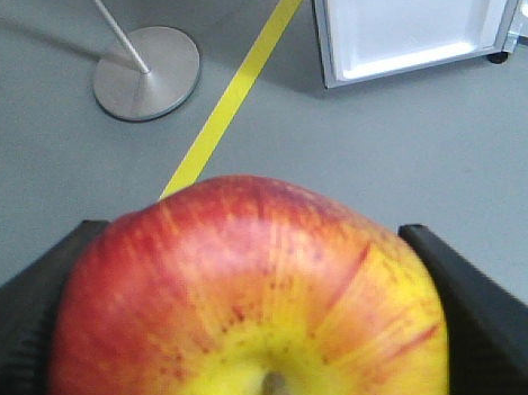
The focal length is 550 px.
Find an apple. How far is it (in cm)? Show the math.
Location: (247, 294)
Edge pixels: (64, 293), (436, 293)
Size in pixels = 436 − 64 = 372 px
Physical size ≈ 6.2 cm
Distance from the camera = focal length × physical size / size in pixels = 550 × 6.2 / 372 = 9.2 cm
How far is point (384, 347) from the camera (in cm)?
8.6
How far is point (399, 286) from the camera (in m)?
0.09
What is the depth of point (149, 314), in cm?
8.5
